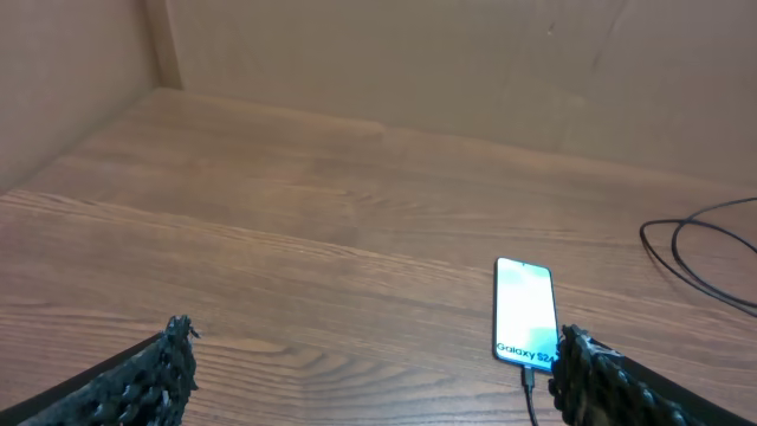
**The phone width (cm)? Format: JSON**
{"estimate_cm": 7.9}

